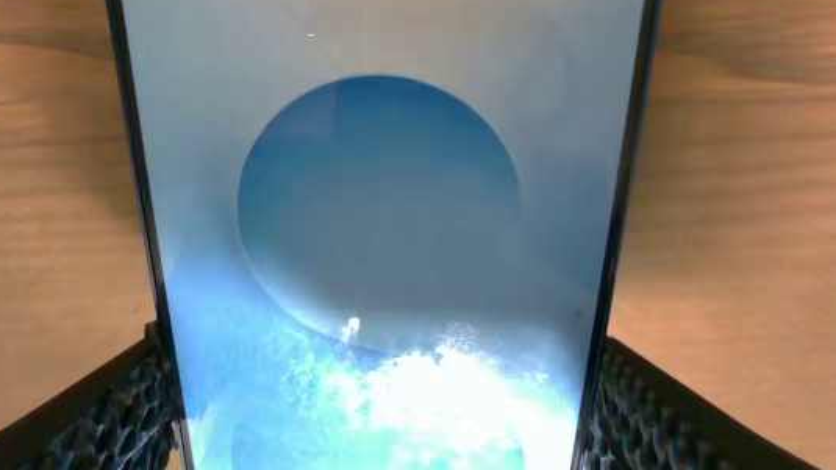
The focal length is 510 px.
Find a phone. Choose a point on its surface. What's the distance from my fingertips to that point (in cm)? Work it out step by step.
Where the fingertips would meet: pixel (377, 369), depth ≈ 9.5 cm
Phone: pixel (385, 56), depth ≈ 7.1 cm
Forward = object depth - fingertip depth = 7.1 - 9.5 = -2.4 cm
Right of the fingertips ≈ 0.1 cm
Down from the fingertips ≈ -5.2 cm
Total distance = sqrt(forward^2 + right^2 + down^2) = sqrt((-2.4)^2 + 0.1^2 + (-5.2)^2) = 5.7 cm
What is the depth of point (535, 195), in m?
0.077
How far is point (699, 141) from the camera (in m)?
0.096
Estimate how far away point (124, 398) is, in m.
0.082
